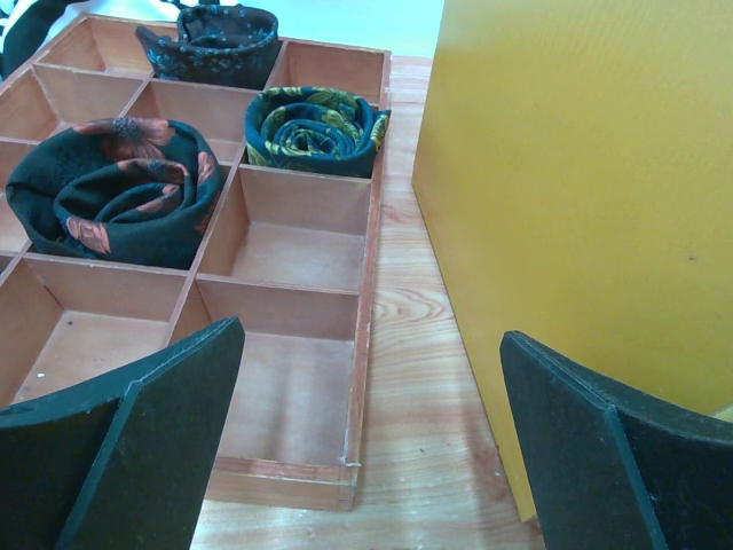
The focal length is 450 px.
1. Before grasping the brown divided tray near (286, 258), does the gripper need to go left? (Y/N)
Y.
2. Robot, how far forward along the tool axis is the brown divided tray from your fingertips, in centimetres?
11.2
